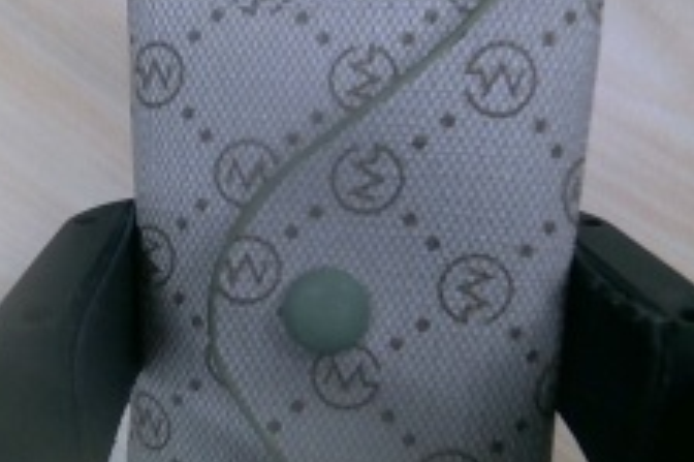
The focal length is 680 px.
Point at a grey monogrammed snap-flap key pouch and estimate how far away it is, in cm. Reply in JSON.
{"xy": [357, 286], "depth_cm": 7.5}
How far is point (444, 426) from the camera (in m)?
0.077
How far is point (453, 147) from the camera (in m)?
0.072
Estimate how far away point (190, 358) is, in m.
0.081
